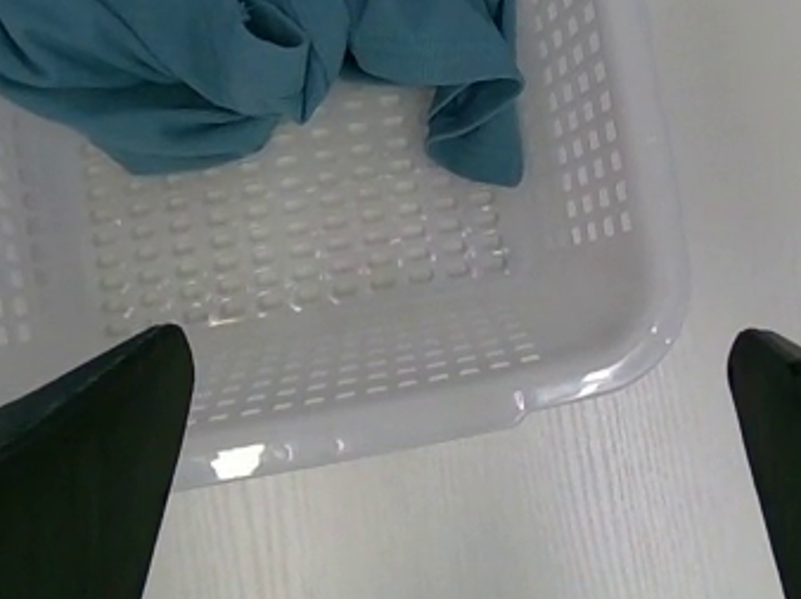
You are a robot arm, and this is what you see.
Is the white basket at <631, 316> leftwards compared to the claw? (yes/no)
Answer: No.
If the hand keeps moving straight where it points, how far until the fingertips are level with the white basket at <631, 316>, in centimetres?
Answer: 9.1 cm.
